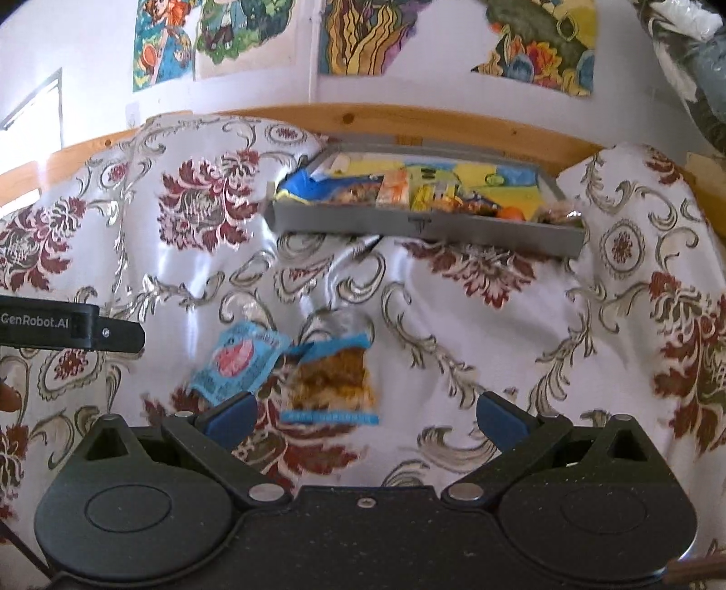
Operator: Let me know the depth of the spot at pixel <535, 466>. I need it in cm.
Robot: Roughly 6.4 cm.
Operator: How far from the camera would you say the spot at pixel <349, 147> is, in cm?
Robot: Roughly 53.5 cm.
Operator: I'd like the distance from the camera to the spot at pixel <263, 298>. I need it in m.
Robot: Roughly 0.311 m.
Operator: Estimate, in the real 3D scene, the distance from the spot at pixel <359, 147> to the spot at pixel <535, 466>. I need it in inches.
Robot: Roughly 22.4 in.
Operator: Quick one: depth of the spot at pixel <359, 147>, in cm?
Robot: Roughly 53.3 cm.
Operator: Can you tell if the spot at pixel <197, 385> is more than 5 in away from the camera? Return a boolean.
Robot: True
